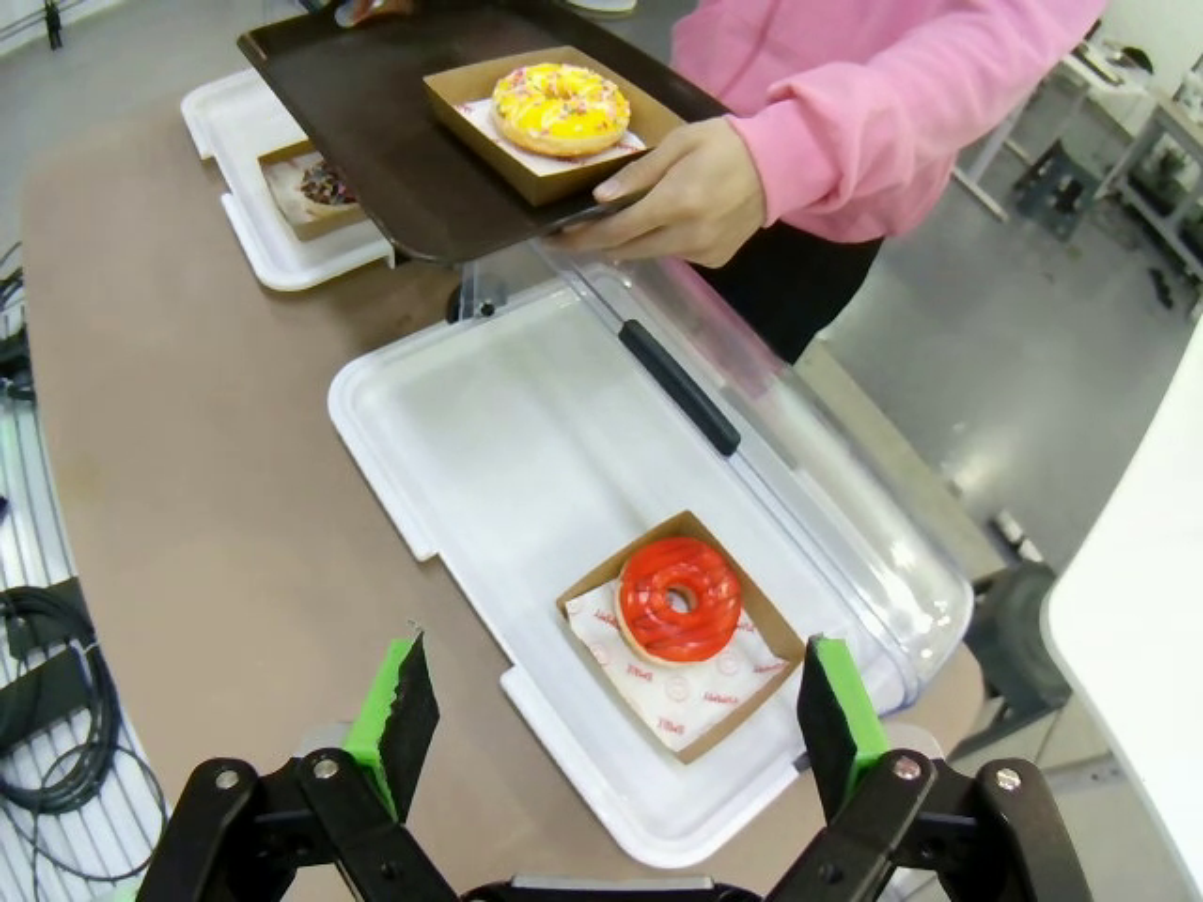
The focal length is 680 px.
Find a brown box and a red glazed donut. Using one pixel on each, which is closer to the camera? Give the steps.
Brown box: pixel (470, 83), depth ≈ 41.4 cm
Red glazed donut: pixel (679, 564), depth ≈ 48.0 cm
Comparison: 41.4 < 48.0
Closer to the camera: brown box
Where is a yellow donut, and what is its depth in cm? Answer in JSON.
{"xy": [553, 108], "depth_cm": 38.9}
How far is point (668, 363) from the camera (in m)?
0.354
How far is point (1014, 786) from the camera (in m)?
0.079
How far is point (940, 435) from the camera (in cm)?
194.3
